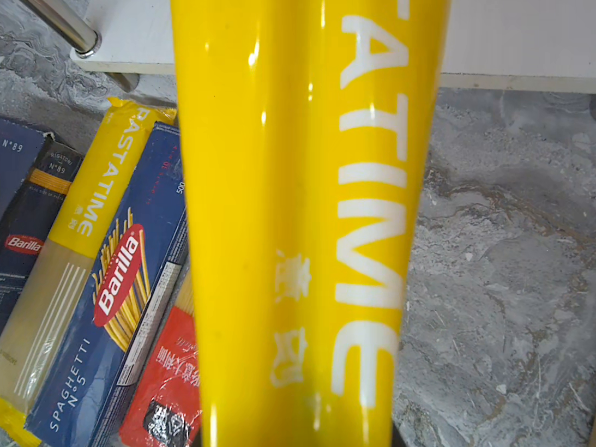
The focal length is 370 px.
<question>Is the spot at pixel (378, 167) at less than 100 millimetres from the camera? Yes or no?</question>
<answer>Yes.</answer>
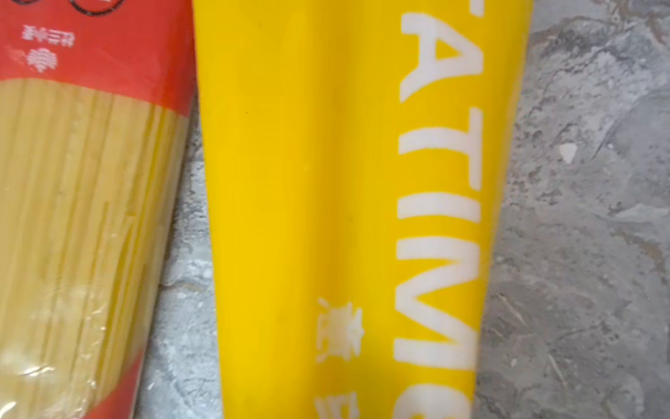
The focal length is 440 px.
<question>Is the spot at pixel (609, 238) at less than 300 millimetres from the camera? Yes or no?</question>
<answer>Yes.</answer>
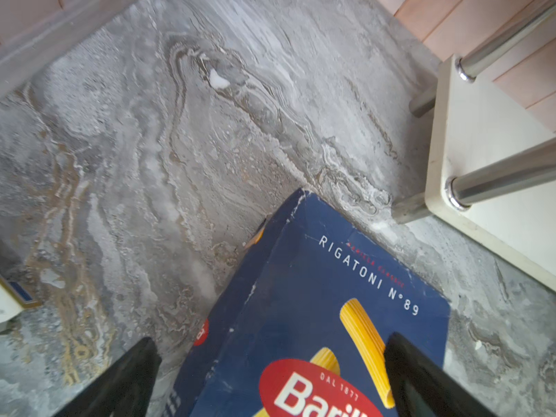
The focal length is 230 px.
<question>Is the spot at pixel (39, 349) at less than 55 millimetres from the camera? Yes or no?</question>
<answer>No.</answer>
